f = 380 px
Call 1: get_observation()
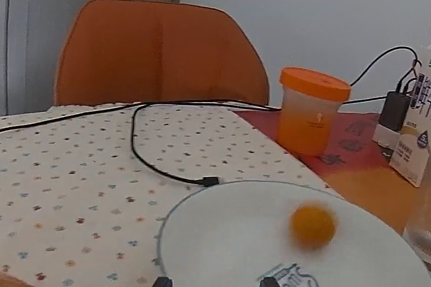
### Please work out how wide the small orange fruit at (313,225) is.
0.039m

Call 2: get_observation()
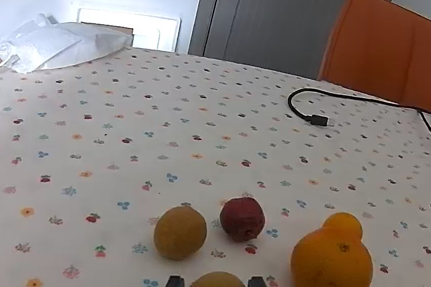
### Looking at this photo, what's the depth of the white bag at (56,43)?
0.332m

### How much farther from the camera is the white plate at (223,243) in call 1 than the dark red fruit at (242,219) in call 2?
0.092m

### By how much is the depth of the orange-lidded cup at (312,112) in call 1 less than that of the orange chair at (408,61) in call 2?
0.238m

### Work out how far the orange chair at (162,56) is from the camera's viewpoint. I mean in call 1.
0.781m

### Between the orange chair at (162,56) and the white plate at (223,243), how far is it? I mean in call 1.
0.610m

